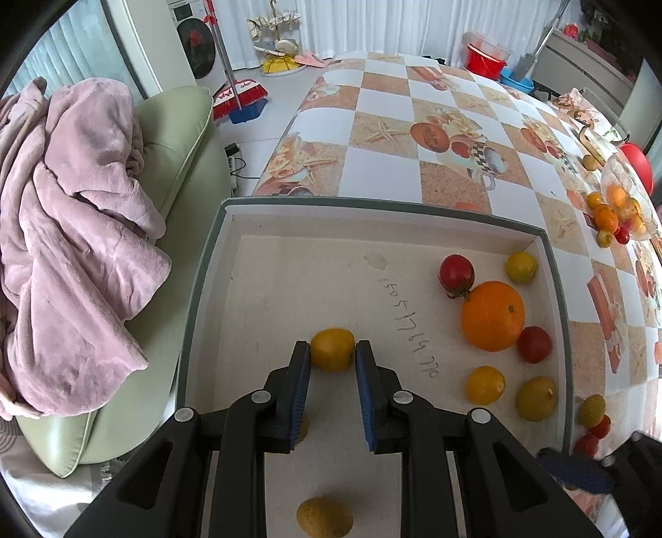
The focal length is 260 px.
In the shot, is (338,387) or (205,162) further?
(205,162)

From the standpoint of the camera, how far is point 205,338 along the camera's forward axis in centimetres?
11.7

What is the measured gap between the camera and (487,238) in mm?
142

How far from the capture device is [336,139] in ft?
0.659

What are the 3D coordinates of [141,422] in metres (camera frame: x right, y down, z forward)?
(-0.449, 0.326, 0.404)

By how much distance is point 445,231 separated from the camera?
142mm

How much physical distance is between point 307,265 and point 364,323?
4.7cm

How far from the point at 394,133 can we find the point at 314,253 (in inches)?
6.02

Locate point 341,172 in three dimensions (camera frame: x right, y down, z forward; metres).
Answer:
(0.006, -0.085, 0.184)

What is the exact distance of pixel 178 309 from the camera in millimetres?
541

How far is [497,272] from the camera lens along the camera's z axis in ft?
0.485

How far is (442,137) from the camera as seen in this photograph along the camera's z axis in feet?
0.690

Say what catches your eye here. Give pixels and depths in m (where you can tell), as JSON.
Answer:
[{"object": "pink blanket", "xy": [70, 232]}, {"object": "small yellow fruit", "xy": [332, 349], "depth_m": 0.113}, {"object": "shallow white box", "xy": [550, 265], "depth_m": 0.121}, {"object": "clear bowl", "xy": [629, 199]}]

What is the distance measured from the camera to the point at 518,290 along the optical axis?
5.62 inches

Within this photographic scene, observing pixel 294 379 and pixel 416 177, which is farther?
pixel 416 177

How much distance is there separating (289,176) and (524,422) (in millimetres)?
239

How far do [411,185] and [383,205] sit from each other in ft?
0.235
